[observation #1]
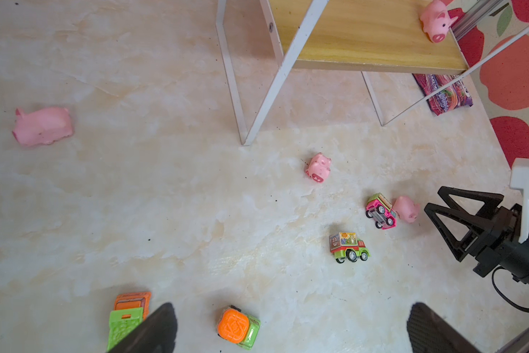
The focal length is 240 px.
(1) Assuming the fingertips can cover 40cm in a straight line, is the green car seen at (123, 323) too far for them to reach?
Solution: nope
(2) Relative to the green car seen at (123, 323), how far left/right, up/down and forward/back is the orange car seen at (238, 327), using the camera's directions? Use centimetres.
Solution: 10cm to the right; 2cm down; 3cm forward
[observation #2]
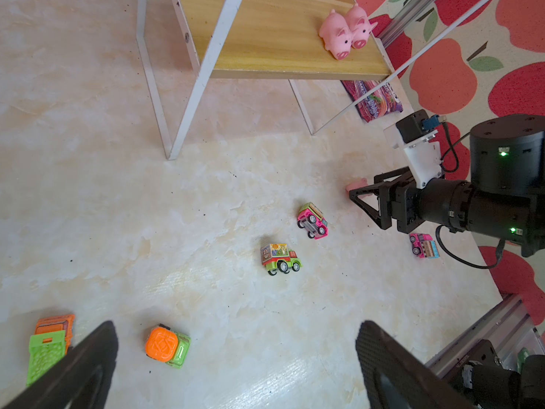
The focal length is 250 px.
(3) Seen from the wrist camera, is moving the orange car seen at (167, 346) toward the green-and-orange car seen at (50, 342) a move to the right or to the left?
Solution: left
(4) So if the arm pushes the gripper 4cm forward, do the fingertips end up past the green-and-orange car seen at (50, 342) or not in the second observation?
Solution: nope
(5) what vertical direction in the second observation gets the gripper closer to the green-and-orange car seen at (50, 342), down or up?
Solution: down
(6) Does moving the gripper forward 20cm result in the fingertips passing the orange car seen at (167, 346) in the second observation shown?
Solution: yep
